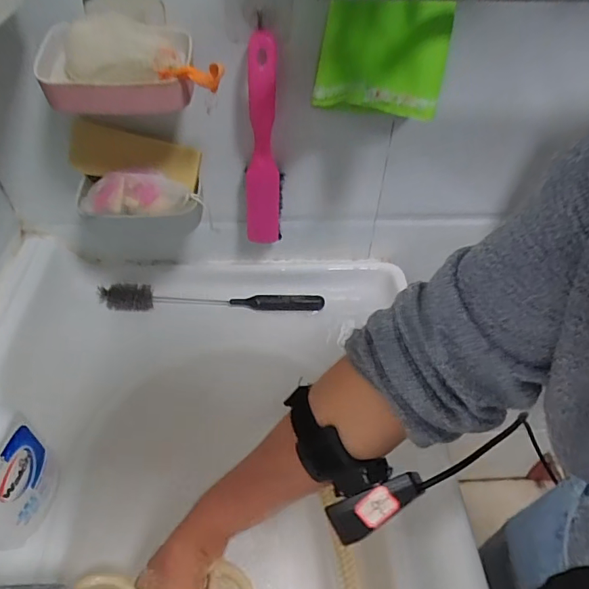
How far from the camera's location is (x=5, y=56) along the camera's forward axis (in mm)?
434

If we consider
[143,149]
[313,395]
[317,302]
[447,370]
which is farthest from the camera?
[317,302]

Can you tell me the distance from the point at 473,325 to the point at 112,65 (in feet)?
1.115

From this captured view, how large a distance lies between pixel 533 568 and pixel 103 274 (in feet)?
1.955

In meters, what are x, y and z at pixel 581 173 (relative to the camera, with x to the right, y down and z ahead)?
(0.134, -0.057, 0.222)

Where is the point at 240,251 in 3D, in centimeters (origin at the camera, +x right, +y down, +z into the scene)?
(-7.3, -5.8, 64.1)

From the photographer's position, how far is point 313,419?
344 millimetres

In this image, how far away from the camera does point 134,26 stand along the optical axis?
0.388 m

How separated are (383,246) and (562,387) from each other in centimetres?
42.0

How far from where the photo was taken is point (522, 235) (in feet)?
0.811

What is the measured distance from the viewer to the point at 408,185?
1.919 feet

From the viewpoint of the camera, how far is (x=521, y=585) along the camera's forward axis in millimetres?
473

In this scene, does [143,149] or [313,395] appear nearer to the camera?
[313,395]

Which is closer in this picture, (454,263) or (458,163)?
(454,263)

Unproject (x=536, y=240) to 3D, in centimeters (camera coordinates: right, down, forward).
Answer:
(12.2, -2.7, 23.8)

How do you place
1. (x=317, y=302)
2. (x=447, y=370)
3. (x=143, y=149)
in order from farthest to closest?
(x=317, y=302), (x=143, y=149), (x=447, y=370)

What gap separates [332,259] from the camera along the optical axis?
0.657m

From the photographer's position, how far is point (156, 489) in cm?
53.5

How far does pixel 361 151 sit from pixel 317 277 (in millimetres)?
180

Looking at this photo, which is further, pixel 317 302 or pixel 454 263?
pixel 317 302

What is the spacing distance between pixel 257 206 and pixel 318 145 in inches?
3.93

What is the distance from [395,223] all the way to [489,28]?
0.263 meters

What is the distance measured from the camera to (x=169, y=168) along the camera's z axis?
542 mm
